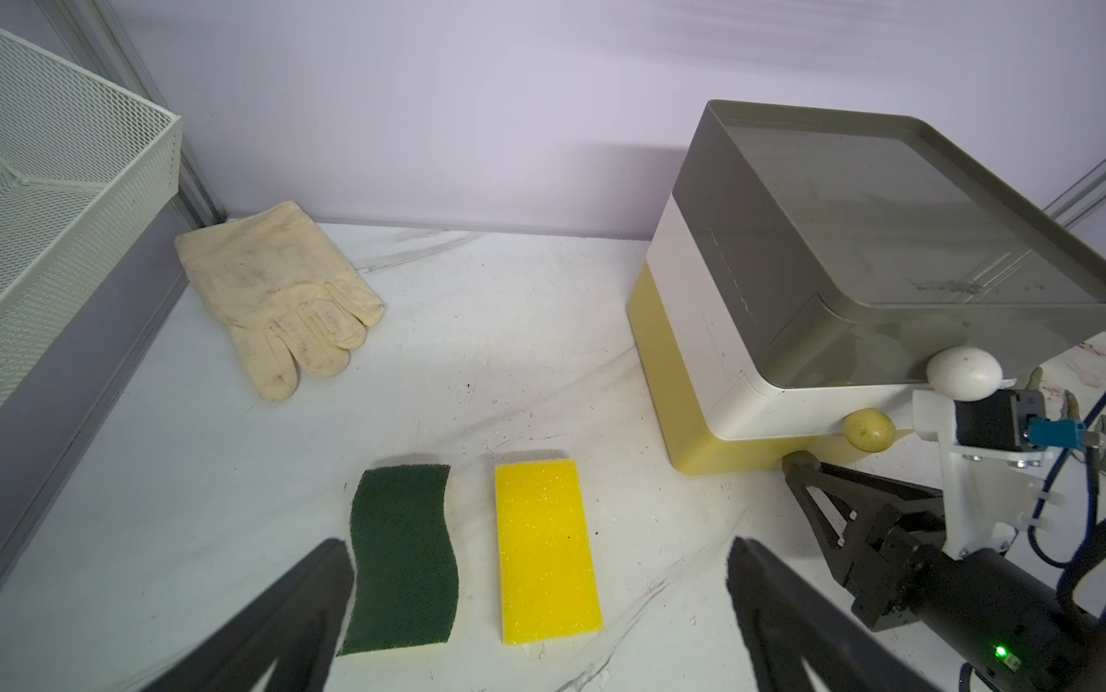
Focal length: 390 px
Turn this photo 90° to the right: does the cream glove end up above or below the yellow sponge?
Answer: above
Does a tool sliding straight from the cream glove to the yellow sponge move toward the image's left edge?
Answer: no
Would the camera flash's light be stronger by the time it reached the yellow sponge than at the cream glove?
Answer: yes
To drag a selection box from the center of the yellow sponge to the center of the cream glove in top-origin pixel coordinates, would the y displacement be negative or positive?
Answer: negative
